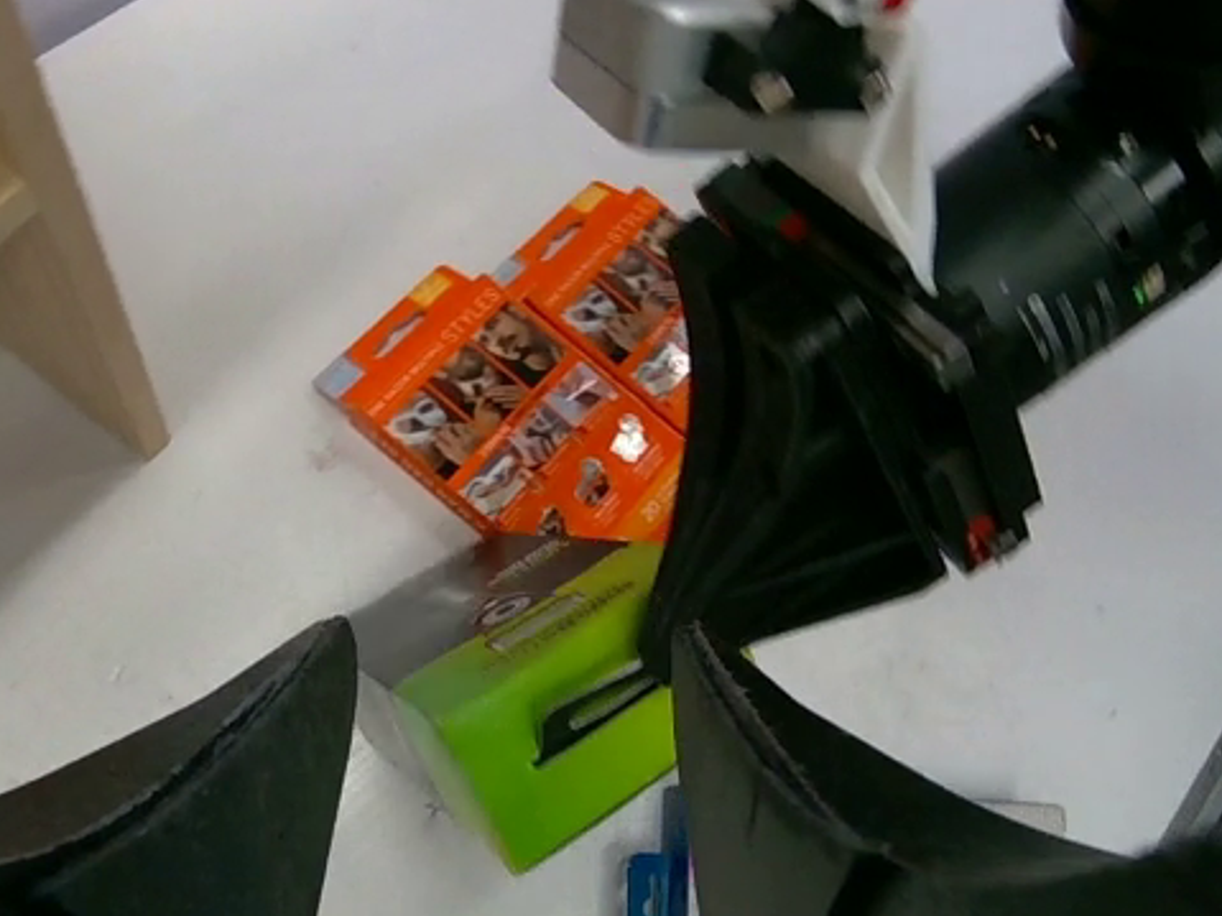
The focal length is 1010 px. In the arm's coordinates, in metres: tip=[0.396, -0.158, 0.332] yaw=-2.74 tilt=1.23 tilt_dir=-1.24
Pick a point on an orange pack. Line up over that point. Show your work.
Orange pack: pixel (501, 414)
Going straight down, the gripper lands at: (435, 748)
Error right in the image ≈ 0.036 m
Error up in the image ≈ 0.177 m
Image right, in the arm's axes = (cos(yaw), sin(yaw)) = (cos(-2.74), sin(-2.74)) = (-0.920, -0.391)
Image up, in the arm's axes = (-sin(yaw), cos(yaw)) = (0.391, -0.920)
Move = error right × image right + error up × image up = 0.036 × (-0.920, -0.391) + 0.177 × (0.391, -0.920) = (0.036, -0.177) m
Goal = tip + move = (0.396, -0.158) + (0.036, -0.177) = (0.432, -0.335) m
Distance to move = √(0.036² + (-0.177)²) = 0.181 m
Lined up to begin with (within 0.02 m)? 0.181 ≥ 0.02, so no
